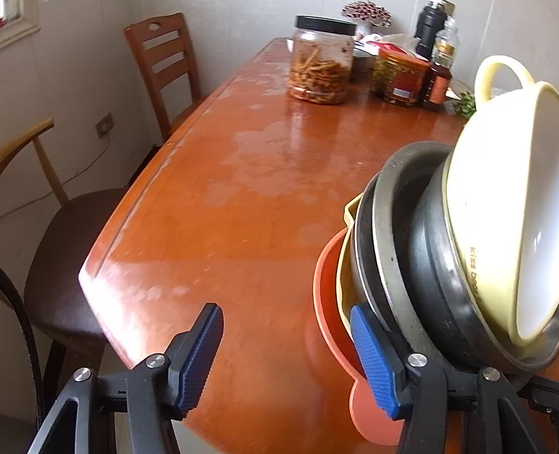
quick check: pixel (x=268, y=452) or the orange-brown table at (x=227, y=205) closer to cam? pixel (x=268, y=452)
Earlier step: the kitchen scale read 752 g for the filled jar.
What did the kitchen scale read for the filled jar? The kitchen scale read 752 g for the filled jar.
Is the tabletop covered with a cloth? No, it's bare.
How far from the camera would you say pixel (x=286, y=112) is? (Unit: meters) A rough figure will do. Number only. 0.35
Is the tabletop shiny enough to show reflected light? Yes, it shows glossy reflections.
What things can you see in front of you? I can see a table, two chairs, a stack of bowls and pans, some jars and bottles, and gripper fingers.
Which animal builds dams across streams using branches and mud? Beavers build dams across streams using branches and mud.
